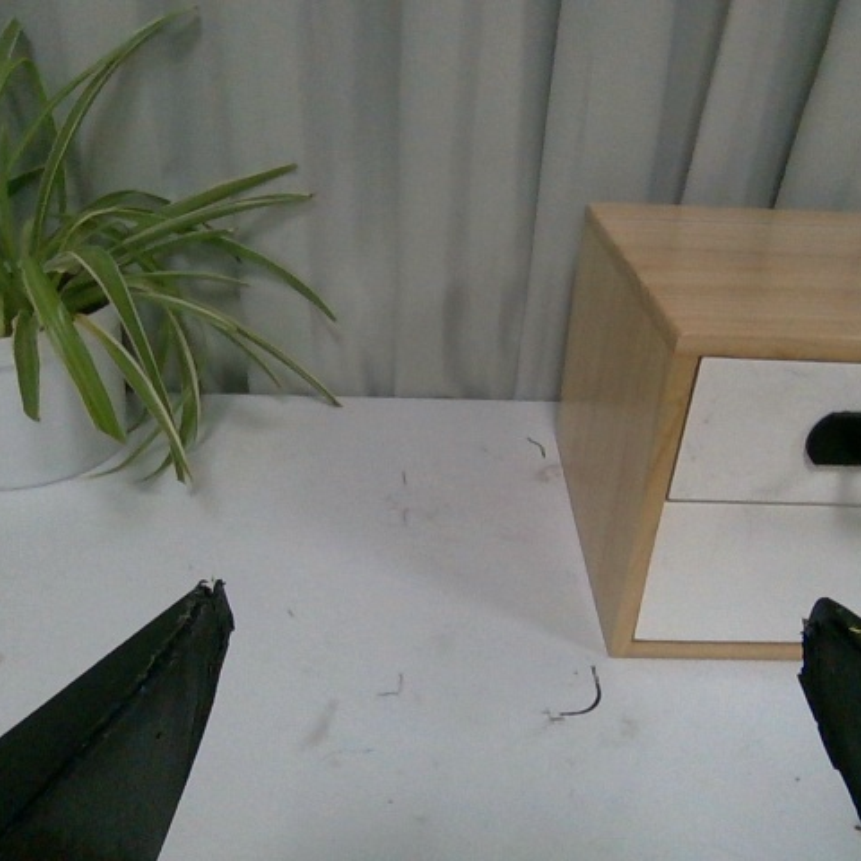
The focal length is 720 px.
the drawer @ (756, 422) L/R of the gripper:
right
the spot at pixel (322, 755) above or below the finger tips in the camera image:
below
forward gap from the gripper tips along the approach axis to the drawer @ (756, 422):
0.222m
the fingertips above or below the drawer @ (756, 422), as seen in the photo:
below
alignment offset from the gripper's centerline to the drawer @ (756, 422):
0.142m to the right and 0.093m down
